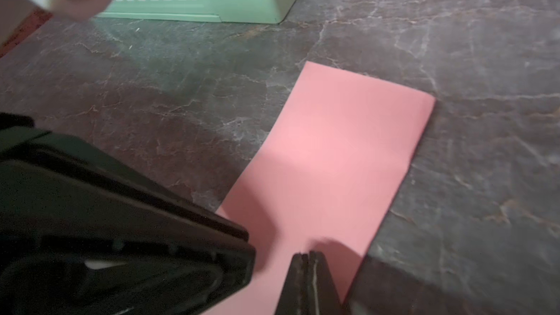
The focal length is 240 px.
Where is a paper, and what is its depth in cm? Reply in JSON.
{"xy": [309, 198], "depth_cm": 11.4}
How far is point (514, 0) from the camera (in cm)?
14.3
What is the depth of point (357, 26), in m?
0.169
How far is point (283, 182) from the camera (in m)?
0.122
